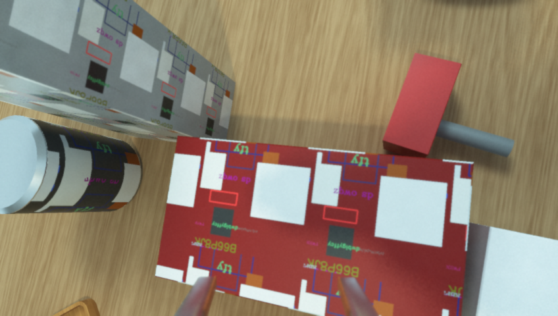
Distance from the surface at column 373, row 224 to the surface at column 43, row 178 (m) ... 0.229 metres
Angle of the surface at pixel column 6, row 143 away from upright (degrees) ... 90°
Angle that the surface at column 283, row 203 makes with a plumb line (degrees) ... 90°
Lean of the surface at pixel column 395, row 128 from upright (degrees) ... 90°
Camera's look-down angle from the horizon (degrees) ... 71°
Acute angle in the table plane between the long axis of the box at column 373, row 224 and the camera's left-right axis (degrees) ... 8°
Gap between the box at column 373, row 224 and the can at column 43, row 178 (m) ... 0.094 metres
